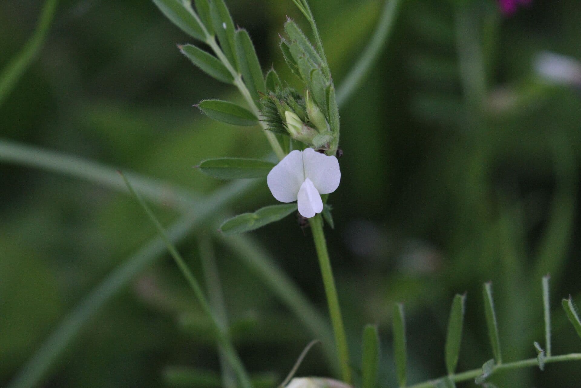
the white flower at (304, 179) grasp width (cm): 1.6
length (the green leaflet at (491, 322)) (cm): 2.1
